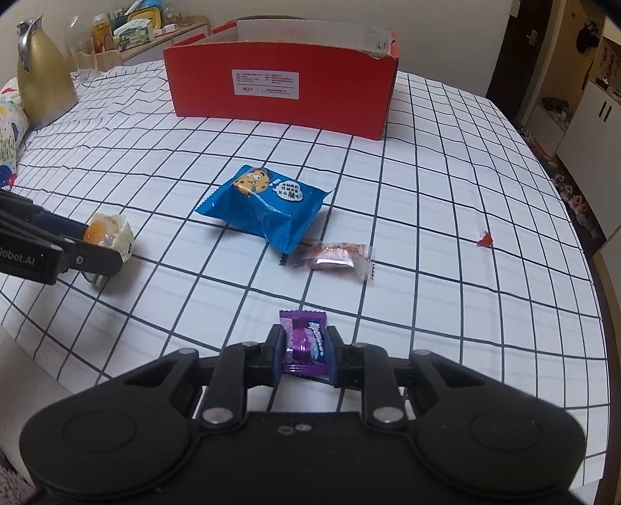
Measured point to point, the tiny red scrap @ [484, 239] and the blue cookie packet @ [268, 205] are 7.3 in apart.
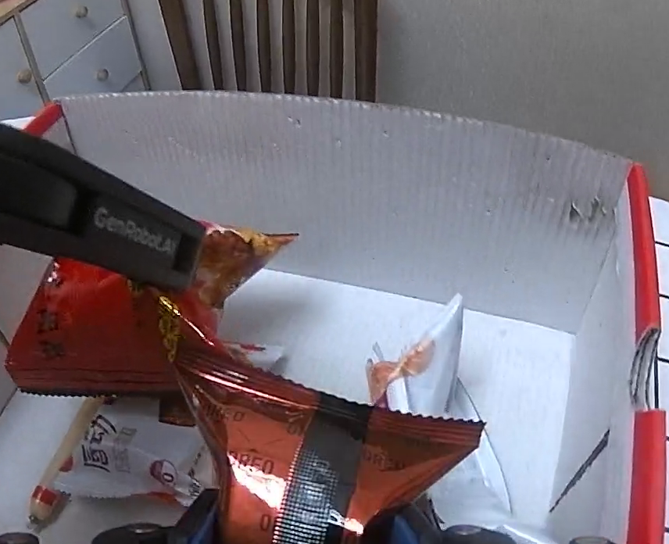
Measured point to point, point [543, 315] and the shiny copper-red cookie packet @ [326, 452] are 7.3 in apart.
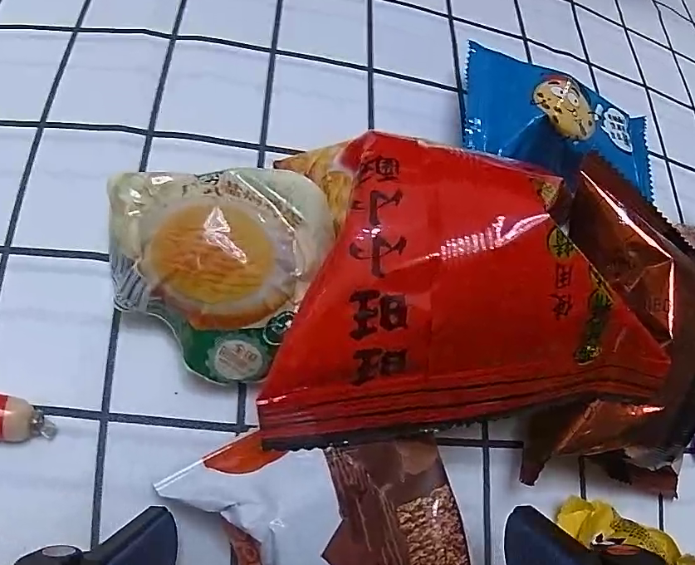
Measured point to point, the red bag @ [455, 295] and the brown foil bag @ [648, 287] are 2.6 in apart.
